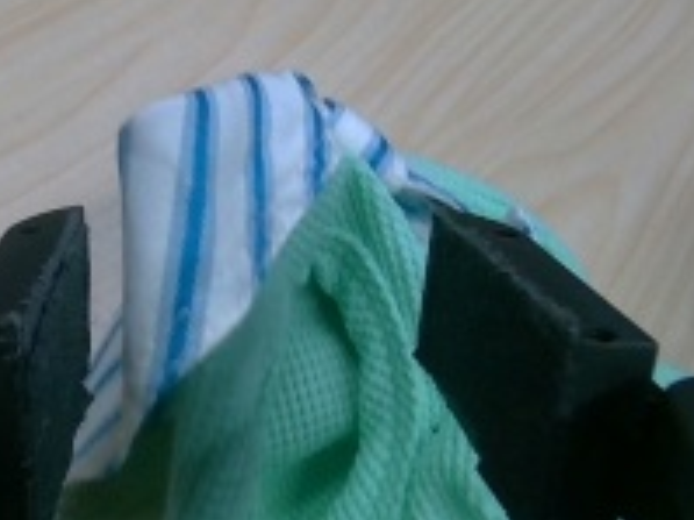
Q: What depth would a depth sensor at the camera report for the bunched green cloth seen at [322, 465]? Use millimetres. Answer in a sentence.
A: The image puts the bunched green cloth seen at [322, 465] at a depth of 165 millimetres.
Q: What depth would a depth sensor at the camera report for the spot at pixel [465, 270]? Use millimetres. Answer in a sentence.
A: The image puts the spot at pixel [465, 270] at a depth of 96 millimetres.
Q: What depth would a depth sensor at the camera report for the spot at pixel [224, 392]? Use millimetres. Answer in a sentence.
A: The image puts the spot at pixel [224, 392] at a depth of 144 millimetres.
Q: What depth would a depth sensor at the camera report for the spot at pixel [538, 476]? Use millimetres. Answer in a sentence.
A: The image puts the spot at pixel [538, 476] at a depth of 83 millimetres.
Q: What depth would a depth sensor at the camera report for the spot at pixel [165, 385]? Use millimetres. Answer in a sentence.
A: The image puts the spot at pixel [165, 385] at a depth of 141 millimetres.
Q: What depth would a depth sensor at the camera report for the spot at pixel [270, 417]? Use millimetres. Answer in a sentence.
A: The image puts the spot at pixel [270, 417] at a depth of 158 millimetres.
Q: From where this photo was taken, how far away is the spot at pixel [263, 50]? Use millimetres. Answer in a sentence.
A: The distance from the camera to the spot at pixel [263, 50] is 256 millimetres.
